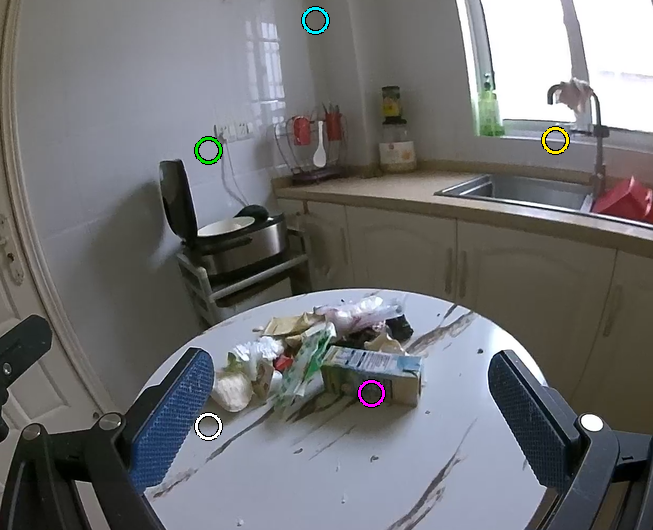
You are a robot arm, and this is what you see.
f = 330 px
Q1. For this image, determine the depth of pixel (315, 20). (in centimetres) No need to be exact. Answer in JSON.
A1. {"result_cm": 123}

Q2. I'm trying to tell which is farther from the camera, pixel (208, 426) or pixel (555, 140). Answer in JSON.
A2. {"result": "pixel (555, 140)"}

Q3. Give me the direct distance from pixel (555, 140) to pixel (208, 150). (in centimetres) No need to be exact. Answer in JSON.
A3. {"result_cm": 129}

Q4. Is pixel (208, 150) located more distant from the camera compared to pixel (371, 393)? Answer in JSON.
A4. {"result": true}

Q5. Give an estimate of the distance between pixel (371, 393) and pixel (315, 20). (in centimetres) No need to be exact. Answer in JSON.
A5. {"result_cm": 157}

